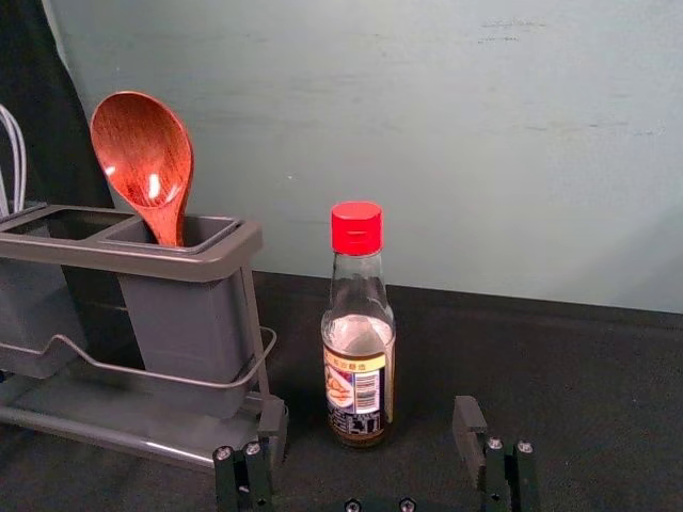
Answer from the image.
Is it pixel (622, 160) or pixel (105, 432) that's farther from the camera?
That's pixel (622, 160).
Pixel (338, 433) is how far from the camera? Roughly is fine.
I'd estimate 0.29 m.
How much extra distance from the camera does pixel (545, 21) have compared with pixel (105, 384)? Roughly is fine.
Depth difference is 0.25 m.
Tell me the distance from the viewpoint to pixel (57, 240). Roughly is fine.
That's 0.23 m.
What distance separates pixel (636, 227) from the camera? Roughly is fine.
Maybe 0.69 m.
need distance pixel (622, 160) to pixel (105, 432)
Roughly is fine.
Somewhere around 0.76 m.
